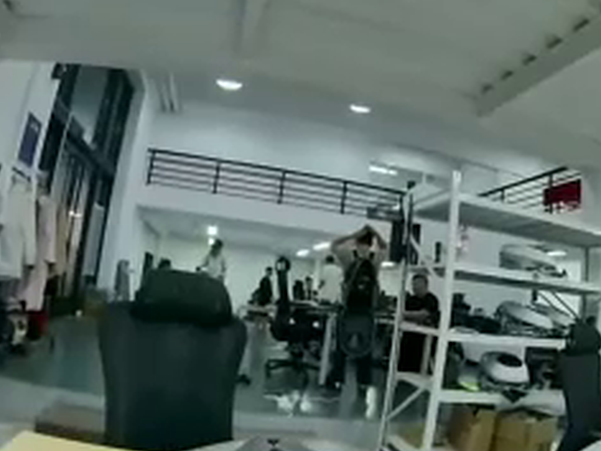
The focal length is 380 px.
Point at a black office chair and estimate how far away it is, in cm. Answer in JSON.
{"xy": [171, 360], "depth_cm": 119.4}
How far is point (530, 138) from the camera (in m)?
2.816
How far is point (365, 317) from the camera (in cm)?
320.4
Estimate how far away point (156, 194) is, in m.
4.411
